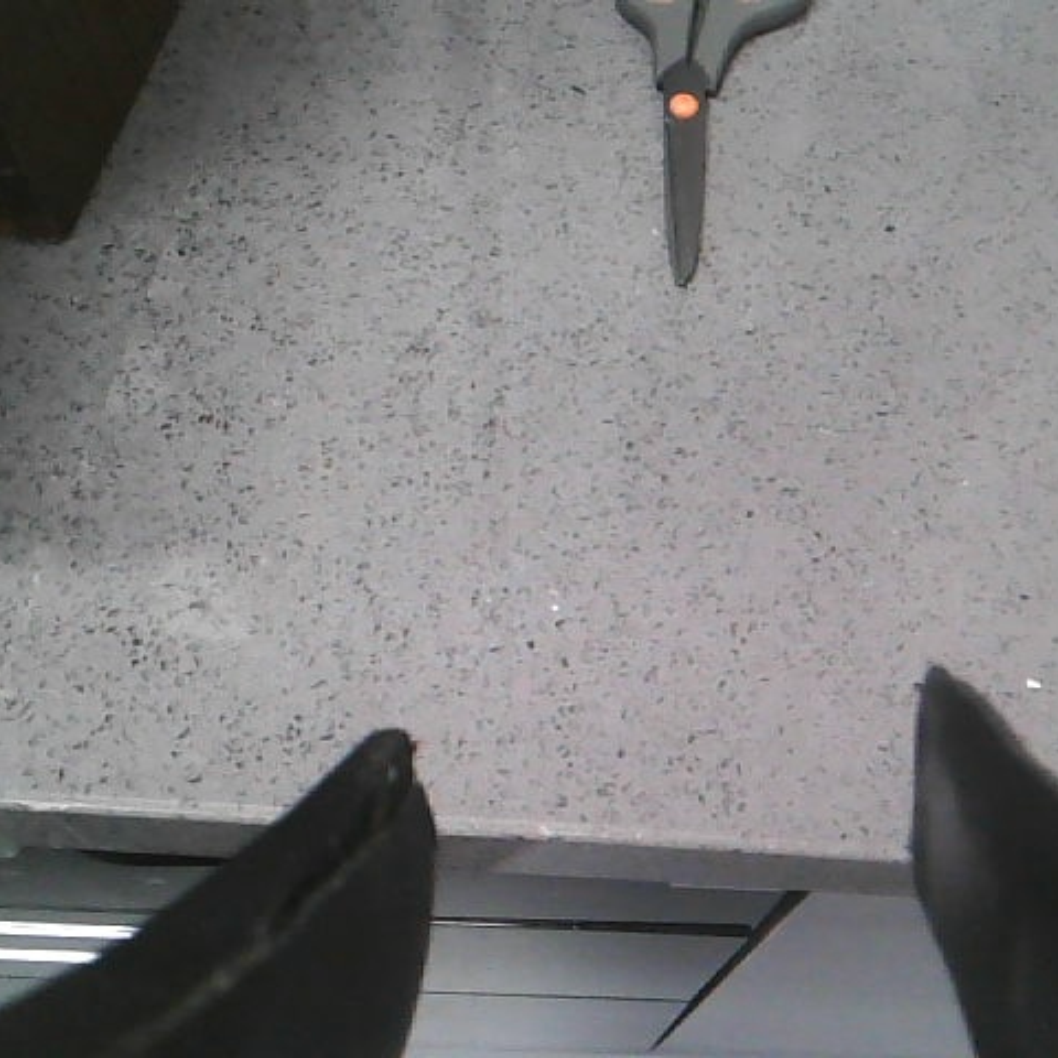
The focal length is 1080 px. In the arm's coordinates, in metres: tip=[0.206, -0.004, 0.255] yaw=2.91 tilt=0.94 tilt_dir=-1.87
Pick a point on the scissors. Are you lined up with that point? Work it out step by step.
Scissors: pixel (695, 65)
Spot straight below the gripper: (630, 1019)
Gap right in the picture ≈ 0.023 m
Gap up in the picture ≈ 0.320 m
Picture right, in the arm's axes = (cos(yaw), sin(yaw)) = (cos(2.91), sin(2.91)) = (-0.973, 0.230)
Picture up, in the arm's axes = (-sin(yaw), cos(yaw)) = (-0.230, -0.973)
Move = gap right × picture right + gap up × picture up = 0.023 × (-0.973, 0.230) + 0.320 × (-0.230, -0.973) = (-0.096, -0.306) m
Target = tip + move = (0.206, -0.004) + (-0.096, -0.306) = (0.110, -0.310) m
Length of the move = √((-0.096)² + (-0.306)²) = 0.321 m
Lined up (within 0.02 m)? 0.321 ≥ 0.02, so no
